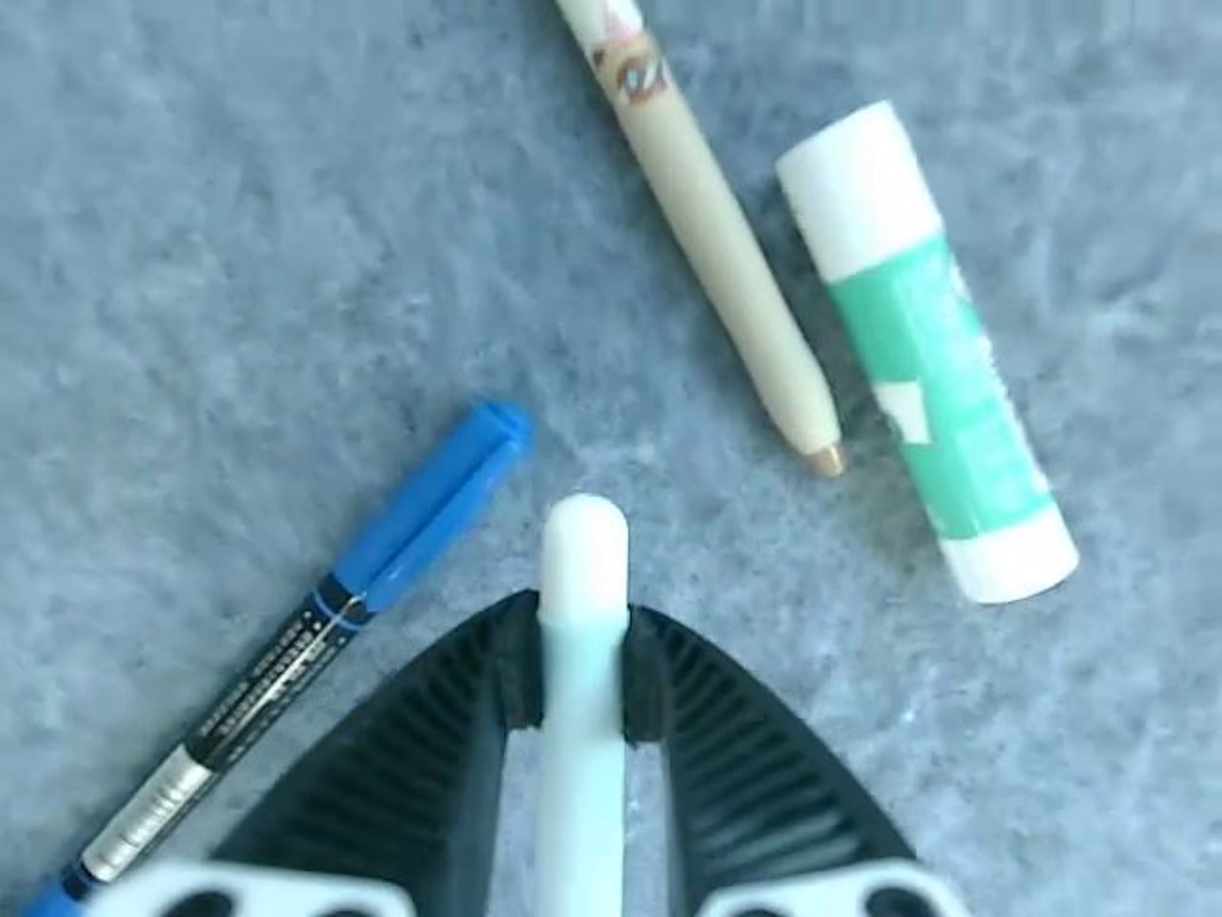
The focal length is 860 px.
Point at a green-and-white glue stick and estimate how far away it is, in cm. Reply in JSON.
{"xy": [927, 352], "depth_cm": 13.5}
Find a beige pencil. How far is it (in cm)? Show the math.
Position in the image: (713, 220)
Opposite edges: (681, 245), (744, 213)
Size in pixels = √((744 - 681)² + (245 - 213)²) = 71 px
True size ≈ 1.2 cm
Depth = focal length × true size / size in pixels = 860 × 1.2 / 71 = 14.5 cm
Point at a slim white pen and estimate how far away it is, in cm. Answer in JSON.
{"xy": [583, 556], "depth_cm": 12.2}
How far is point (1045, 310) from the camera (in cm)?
15.2
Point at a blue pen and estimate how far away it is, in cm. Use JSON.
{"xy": [354, 621], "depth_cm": 14.7}
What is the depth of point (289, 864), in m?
0.078
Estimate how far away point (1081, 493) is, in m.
0.157
